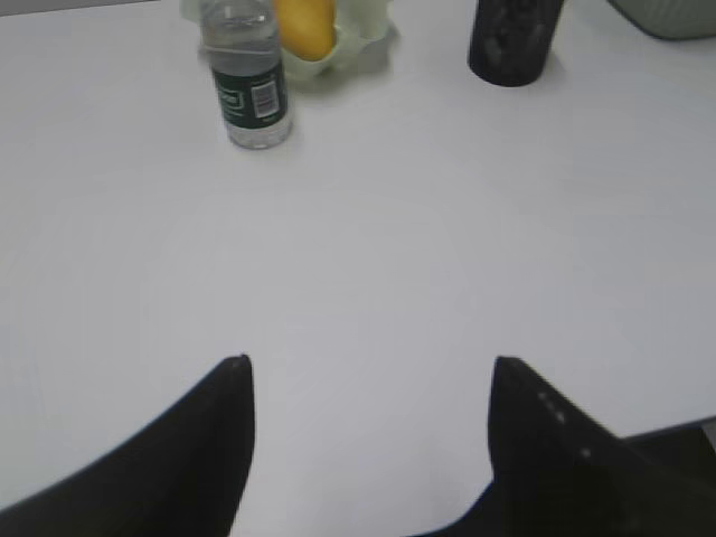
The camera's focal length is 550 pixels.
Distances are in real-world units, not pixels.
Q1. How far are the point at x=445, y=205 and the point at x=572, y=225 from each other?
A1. Approx. 10.1cm.

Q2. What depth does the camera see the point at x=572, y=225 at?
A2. Approx. 44.0cm.

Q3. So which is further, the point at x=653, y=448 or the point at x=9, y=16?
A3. The point at x=9, y=16.

